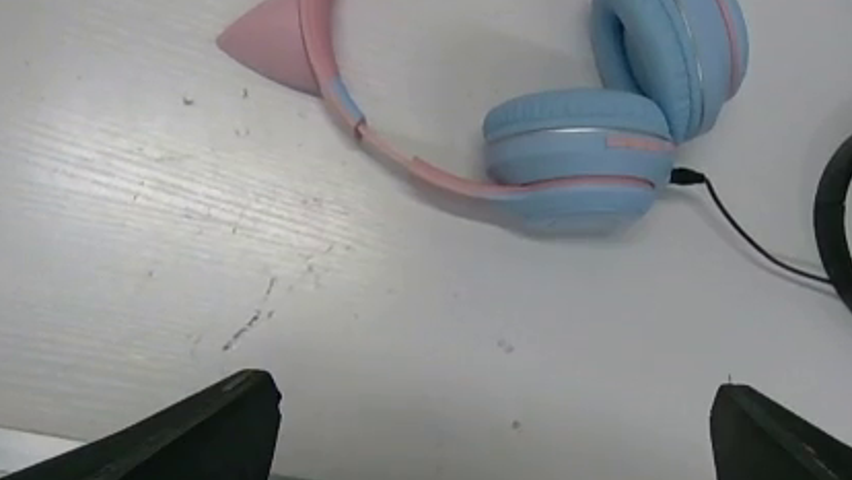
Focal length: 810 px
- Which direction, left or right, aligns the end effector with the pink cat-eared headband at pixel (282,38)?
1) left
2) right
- 1
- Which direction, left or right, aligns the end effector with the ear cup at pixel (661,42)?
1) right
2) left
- 1
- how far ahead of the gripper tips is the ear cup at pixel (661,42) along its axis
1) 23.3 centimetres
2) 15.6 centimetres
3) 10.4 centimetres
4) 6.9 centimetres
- 1
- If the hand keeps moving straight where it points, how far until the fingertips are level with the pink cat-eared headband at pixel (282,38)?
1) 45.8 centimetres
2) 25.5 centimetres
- 2
